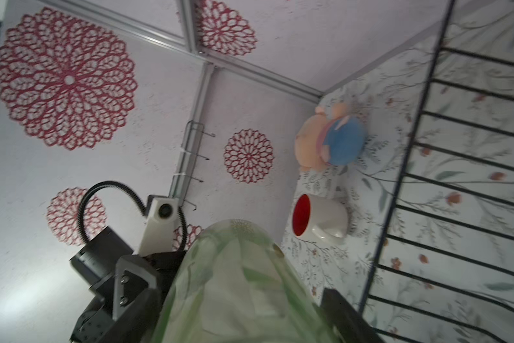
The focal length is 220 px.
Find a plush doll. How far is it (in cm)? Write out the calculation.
Location: (328, 141)
Endpoints: (295, 144), (364, 127)
Span in the image = √((364 - 295)² + (144 - 127)²) = 71 px
Physical span ≈ 14.1 cm
Depth = focal length × physical span / span in the image = 220 × 14.1 / 71 = 43.7 cm
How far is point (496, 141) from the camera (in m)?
0.224
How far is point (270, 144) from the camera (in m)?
0.738
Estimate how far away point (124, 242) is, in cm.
34.9
